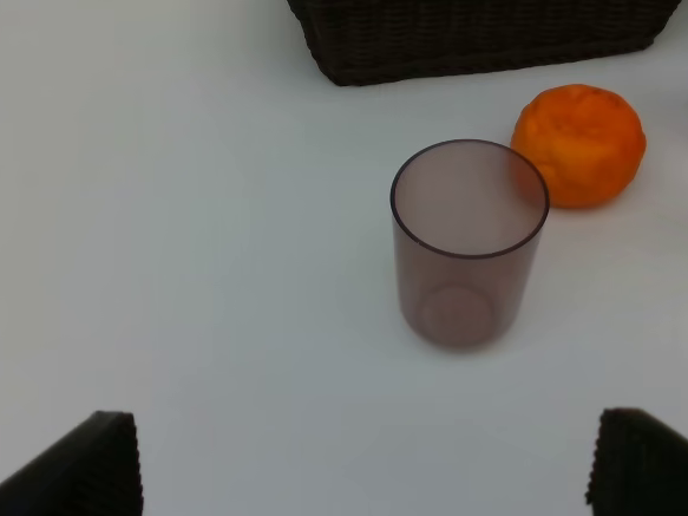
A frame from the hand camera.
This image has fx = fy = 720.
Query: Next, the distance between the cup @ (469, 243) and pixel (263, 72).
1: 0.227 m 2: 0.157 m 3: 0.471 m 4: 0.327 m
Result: 1
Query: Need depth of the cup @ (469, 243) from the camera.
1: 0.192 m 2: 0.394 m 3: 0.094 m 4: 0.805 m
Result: 2
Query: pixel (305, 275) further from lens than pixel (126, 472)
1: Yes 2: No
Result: 1
